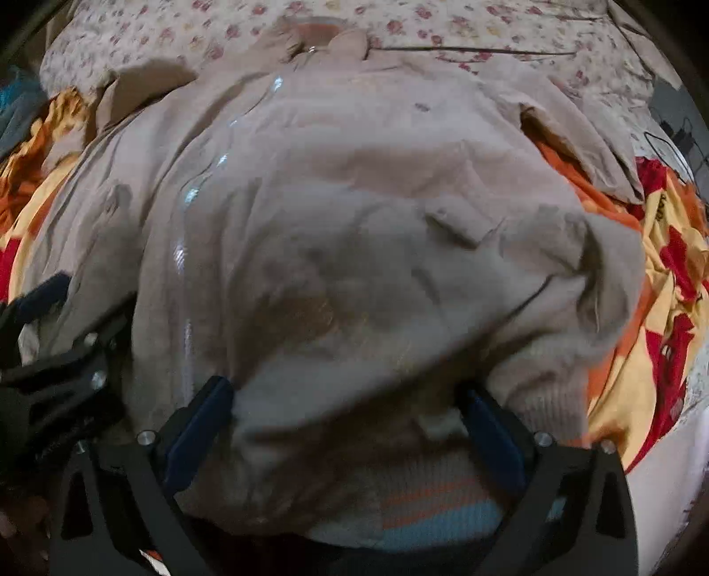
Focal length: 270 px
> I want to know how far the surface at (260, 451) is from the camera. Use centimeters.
9.1 cm
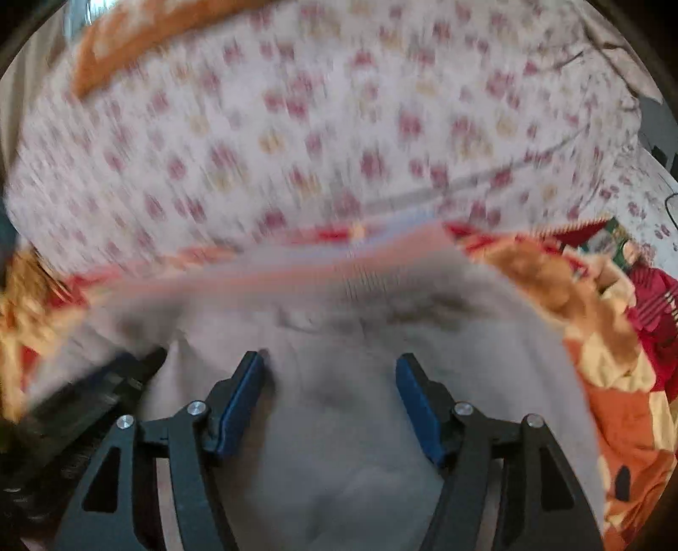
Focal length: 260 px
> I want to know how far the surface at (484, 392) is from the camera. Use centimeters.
10.2 cm
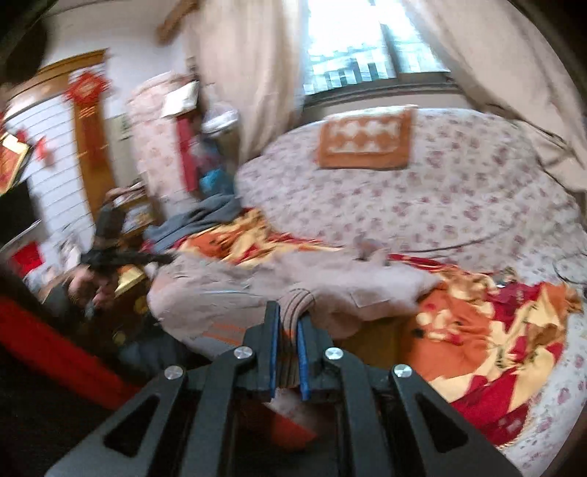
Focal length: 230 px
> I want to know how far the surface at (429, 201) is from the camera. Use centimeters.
63.2 cm
